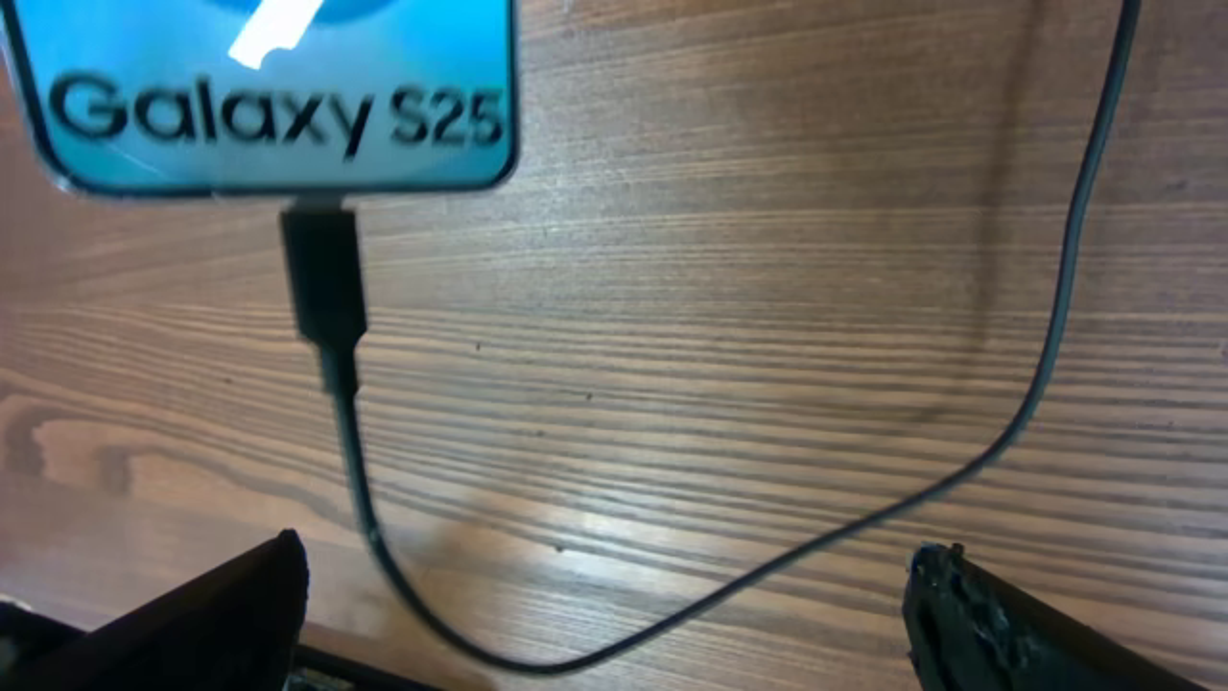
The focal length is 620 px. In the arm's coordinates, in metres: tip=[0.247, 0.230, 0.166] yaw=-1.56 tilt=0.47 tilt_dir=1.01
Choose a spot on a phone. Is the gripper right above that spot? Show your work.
Phone: pixel (198, 96)
Where the gripper would land: (778, 357)
Gap right in the image: about -0.058 m
Gap up in the image: about 0.070 m
Image right, in the arm's axes = (cos(yaw), sin(yaw)) = (cos(-1.56), sin(-1.56)) = (0.011, -1.000)
Image up, in the arm's axes = (-sin(yaw), cos(yaw)) = (1.000, 0.011)
Move = gap right * image right + gap up * image up = -0.058 * (0.011, -1.000) + 0.070 * (1.000, 0.011) = (0.069, 0.059) m
New position = tip + move = (0.247, 0.230) + (0.069, 0.059) = (0.316, 0.289) m
Distance to move = sqrt(0.069^2 + 0.059^2) = 0.091 m
Lined up (within 0.02 m)? 0.091 >= 0.02, so no
